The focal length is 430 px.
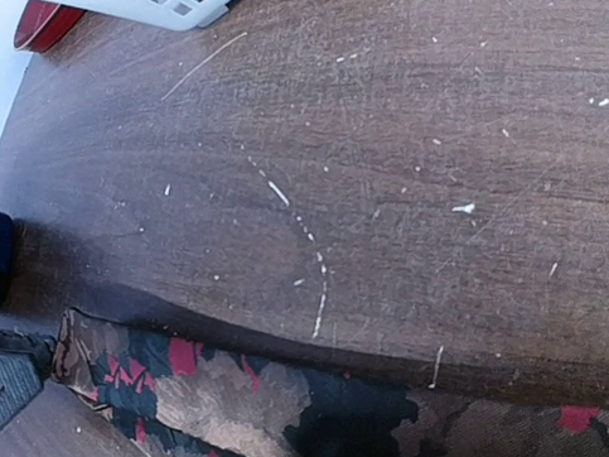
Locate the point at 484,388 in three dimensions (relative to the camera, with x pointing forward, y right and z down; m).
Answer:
(0.090, 0.043, 0.037)

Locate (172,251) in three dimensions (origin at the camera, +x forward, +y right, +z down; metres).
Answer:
(0.163, -0.052, 0.009)

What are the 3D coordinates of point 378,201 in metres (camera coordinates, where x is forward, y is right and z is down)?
(0.119, 0.021, -0.008)

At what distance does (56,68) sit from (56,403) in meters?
0.29

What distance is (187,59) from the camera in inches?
7.70

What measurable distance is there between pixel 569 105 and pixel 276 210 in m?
0.09

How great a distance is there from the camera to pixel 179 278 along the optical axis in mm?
157

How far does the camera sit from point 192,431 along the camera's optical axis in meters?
0.12

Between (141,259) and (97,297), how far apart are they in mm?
38

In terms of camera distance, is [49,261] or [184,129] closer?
[184,129]

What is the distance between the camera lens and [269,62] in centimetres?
16.0

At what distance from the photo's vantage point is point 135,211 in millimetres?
185

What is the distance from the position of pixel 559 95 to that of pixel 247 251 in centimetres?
10.6

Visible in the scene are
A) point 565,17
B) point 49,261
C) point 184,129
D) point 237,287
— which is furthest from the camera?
point 49,261

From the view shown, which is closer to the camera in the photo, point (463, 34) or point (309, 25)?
point (463, 34)

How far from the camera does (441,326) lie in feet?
0.33

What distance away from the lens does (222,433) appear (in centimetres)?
11.3

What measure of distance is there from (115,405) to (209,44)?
16.4 centimetres

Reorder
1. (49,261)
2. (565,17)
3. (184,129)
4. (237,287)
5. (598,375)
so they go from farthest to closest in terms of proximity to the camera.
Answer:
(49,261), (184,129), (237,287), (565,17), (598,375)

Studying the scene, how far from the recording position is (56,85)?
1.024 feet

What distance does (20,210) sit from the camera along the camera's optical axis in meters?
0.28

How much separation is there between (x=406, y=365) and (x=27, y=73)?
1.653 feet

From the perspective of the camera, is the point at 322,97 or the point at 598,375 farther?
the point at 322,97
